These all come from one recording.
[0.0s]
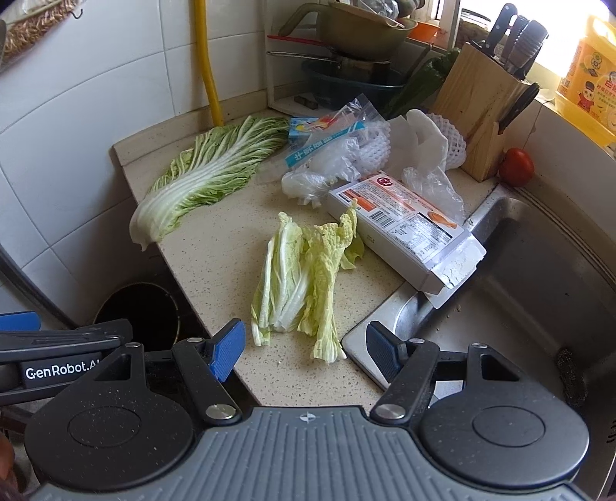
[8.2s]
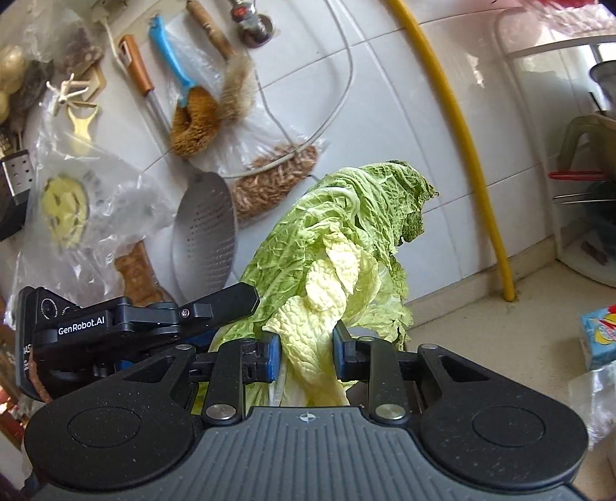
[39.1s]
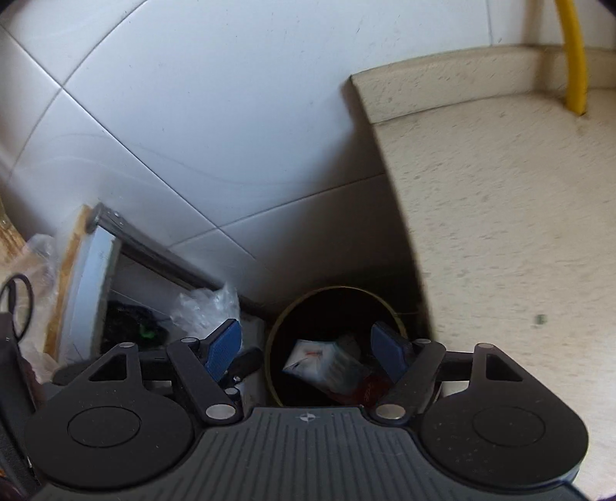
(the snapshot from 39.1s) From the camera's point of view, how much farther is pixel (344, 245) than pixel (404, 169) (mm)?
206 mm.
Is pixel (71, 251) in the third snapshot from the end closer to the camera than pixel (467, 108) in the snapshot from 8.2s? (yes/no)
No.
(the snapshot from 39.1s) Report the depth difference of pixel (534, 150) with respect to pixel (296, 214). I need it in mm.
-178 mm.
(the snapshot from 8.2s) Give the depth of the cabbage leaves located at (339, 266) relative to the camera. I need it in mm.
129 mm.
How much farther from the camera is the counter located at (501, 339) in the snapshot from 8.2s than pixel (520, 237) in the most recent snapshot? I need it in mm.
191 mm.
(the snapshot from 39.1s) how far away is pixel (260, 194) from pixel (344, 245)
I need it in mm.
143 mm.
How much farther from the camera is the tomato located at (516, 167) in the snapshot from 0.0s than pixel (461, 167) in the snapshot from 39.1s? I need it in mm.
213 mm.
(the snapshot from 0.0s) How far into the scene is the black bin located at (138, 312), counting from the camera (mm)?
591 mm.
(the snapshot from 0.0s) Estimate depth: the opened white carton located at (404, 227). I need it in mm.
271 mm.
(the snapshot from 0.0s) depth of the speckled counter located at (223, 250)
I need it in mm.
288 mm.
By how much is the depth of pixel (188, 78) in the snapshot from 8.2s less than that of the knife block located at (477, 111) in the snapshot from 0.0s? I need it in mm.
48 mm.
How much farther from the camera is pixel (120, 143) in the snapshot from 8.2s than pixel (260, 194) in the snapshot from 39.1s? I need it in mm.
70 mm.
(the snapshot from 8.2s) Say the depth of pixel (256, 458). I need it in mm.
43 mm.
